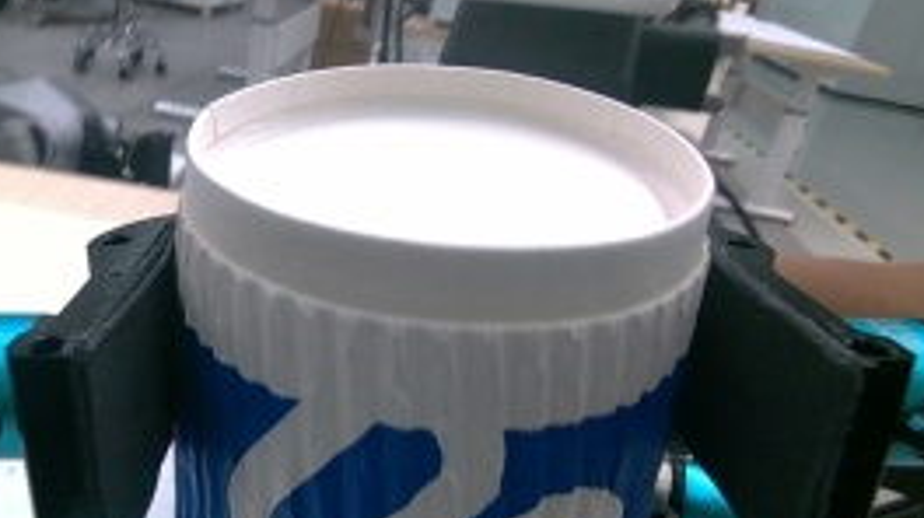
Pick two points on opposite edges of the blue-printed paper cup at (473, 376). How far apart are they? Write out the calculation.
Actual span ~ 5.1 cm
Edges: (195, 372), (674, 380)
Apparent span = sqrt((674 - 195)**2 + (380 - 372)**2) = 479 px
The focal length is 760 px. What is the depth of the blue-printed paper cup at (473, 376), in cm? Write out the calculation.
Distance = focal length * actual span / apparent span = 760 * 5.1 / 479 = 8.1 cm
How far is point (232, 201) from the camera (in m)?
0.07
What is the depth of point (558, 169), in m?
0.09
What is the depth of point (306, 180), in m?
0.09
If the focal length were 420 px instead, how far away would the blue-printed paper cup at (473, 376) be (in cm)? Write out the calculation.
Distance = focal length * actual span / apparent span = 420 * 5.1 / 479 = 4.5 cm
